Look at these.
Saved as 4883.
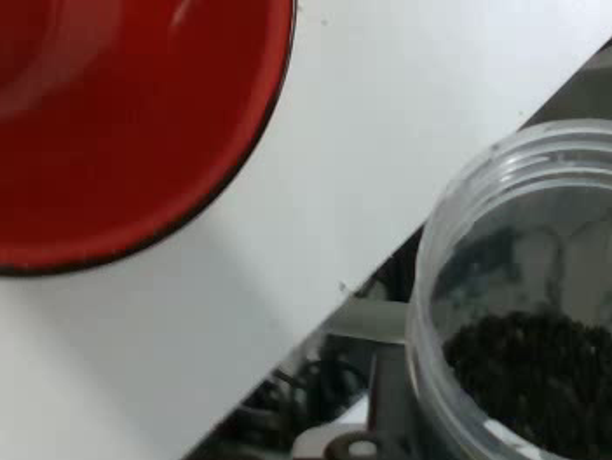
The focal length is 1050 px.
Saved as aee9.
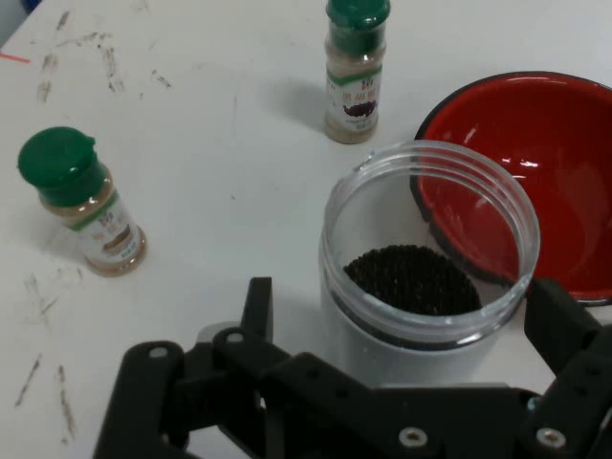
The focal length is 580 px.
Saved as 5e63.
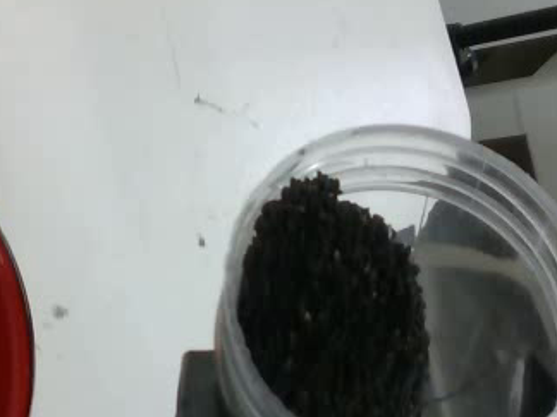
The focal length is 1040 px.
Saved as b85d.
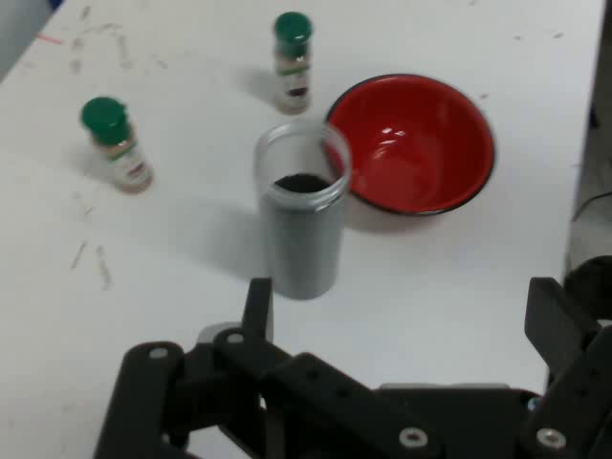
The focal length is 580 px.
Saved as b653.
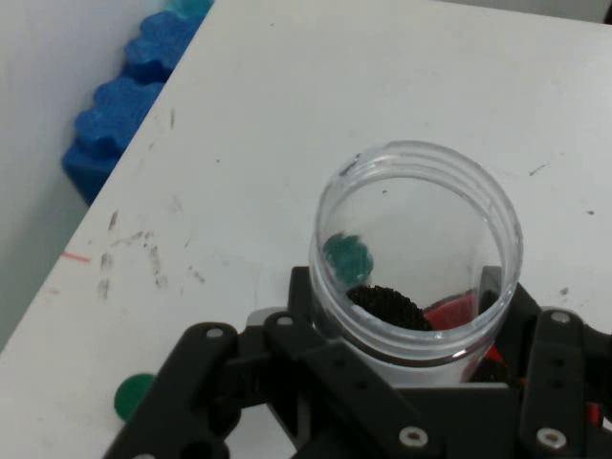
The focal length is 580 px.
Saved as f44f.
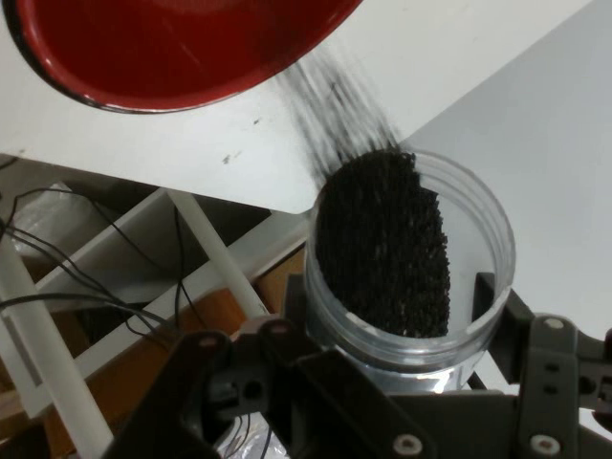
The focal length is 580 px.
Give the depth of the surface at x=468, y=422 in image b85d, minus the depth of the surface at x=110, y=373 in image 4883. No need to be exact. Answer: -225 millimeters
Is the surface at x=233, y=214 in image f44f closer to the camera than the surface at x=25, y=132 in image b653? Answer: no
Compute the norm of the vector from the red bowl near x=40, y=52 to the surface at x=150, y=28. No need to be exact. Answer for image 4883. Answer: roughly 31 millimeters
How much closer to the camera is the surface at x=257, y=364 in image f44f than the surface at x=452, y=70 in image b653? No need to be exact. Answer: 568 millimeters
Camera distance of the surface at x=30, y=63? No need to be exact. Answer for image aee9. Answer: roughly 463 millimeters
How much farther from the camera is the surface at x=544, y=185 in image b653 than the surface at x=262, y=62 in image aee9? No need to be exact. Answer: 152 millimeters
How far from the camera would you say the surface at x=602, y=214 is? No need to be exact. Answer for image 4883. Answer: roughly 196 millimeters
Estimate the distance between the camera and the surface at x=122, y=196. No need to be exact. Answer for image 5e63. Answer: roughly 478 millimeters
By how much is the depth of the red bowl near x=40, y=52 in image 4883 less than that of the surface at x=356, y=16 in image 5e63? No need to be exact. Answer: 341 millimeters
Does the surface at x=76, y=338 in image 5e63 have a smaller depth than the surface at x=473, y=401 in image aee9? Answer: no
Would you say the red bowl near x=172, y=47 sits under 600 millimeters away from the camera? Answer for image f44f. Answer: yes
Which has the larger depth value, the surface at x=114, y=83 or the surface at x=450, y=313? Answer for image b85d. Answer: the surface at x=114, y=83
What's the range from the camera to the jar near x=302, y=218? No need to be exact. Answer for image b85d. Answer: roughly 371 millimeters
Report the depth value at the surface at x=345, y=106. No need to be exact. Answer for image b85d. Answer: roughly 536 millimeters
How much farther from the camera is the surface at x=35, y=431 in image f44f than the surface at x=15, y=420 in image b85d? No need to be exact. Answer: 1115 millimeters
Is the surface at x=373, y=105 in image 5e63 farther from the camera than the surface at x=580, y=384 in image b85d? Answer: yes
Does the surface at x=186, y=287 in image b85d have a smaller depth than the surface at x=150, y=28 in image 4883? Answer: no
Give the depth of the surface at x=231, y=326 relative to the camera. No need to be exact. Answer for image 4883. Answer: roughly 362 millimeters
